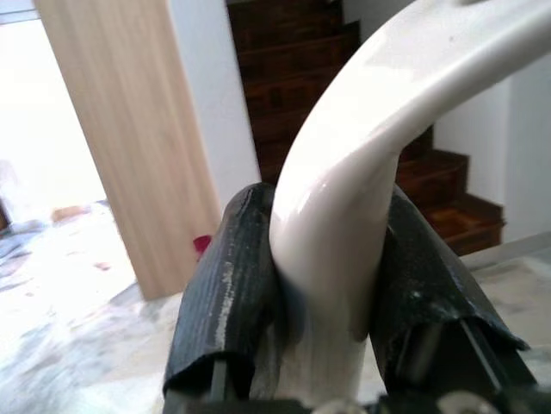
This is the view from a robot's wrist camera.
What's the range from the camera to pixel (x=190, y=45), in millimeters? Depth: 918 mm.
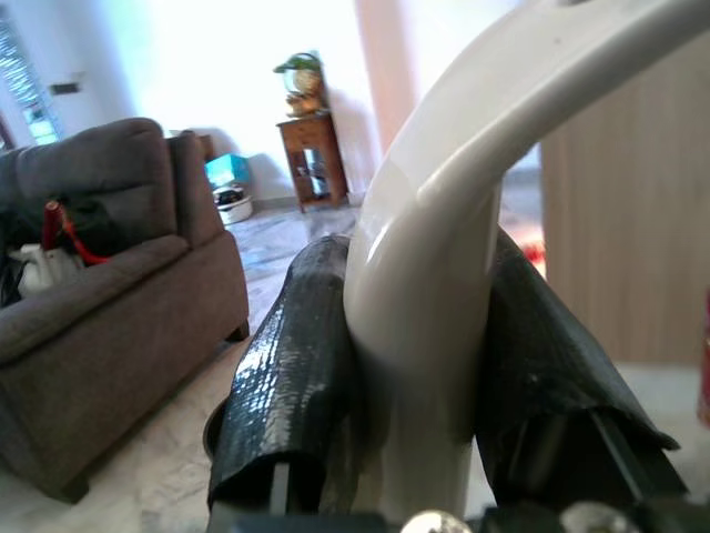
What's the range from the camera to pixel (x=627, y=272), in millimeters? Depth: 1110 mm.
